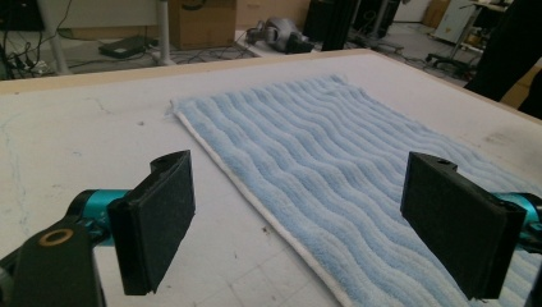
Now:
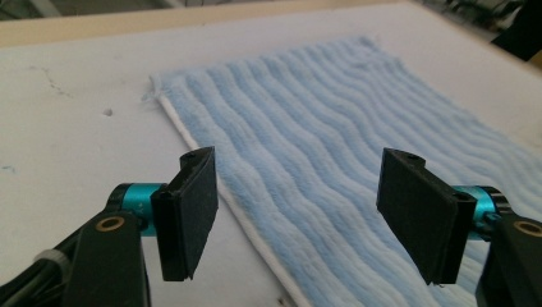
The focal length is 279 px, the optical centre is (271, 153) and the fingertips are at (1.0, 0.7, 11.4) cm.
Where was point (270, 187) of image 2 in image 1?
[257, 164]
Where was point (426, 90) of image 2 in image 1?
[384, 108]
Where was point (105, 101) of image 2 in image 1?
[138, 117]
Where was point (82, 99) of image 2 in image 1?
[122, 116]
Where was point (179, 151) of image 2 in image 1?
[191, 145]
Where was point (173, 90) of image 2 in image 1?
[186, 108]
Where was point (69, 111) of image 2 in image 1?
[114, 123]
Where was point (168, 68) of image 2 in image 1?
[182, 96]
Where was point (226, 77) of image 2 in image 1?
[226, 101]
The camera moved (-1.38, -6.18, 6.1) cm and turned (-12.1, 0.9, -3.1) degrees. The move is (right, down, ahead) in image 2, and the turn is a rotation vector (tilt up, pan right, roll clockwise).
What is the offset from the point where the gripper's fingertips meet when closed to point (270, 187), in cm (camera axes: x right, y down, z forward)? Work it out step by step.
Same point in image 1: (257, 164)
Lens distortion: small
Without the rotation = (257, 164) rotated by (12.1, -0.9, 3.1) degrees = (253, 104)
Shift in y = 104 - 187 = -83 px
Pixels from centre = 104 - 153 = -49 px
Depth = (focal length · move down - pixels from centre · move ahead) / shift = (279 · (-6.18) - (-49) · 6.1) / (-83) = (-1724.22 - (-298.9)) / (-83) = -1425.32 / (-83) = 17.2 cm
Right of the camera = (x - centre x) · depth / focal length = (270 - 271) · 17.2 / 279 = -0.1 cm
Down from the camera = (y - centre y) · depth / focal length = (187 - 153) · 17.2 / 279 = 2.1 cm
From the fingertips = (right, down, depth) - fingertips = (-0.1, 2.1, 17.2) - (1.0, 0.7, 11.4) = (-1.1, 1.4, 5.8) cm
Is that point where the fingertips would close? no
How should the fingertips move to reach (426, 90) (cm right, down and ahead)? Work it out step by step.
Same point in image 1: (384, 108)
Lens distortion: small
Without the rotation = (384, 108) rotated by (12.1, -0.9, 3.1) degrees = (389, 52)
Shift in y = 52 - 90 = -38 px
Pixels from centre = 52 - 153 = -101 px
Depth = (focal length · move down - pixels from centre · move ahead) / shift = (279 · (-6.18) - (-101) · 6.1) / (-38) = (-1724.22 - (-616.1)) / (-38) = -1108.12 / (-38) = 29.2 cm
Right of the camera ≈ 16.4 cm
Down from the camera ≈ -6.7 cm
From the fingertips = (right, down, depth) - fingertips = (16.4, -6.7, 29.2) - (1.0, 0.7, 11.4) = (15.4, -7.4, 17.8) cm
Is that point where the fingertips would close? no
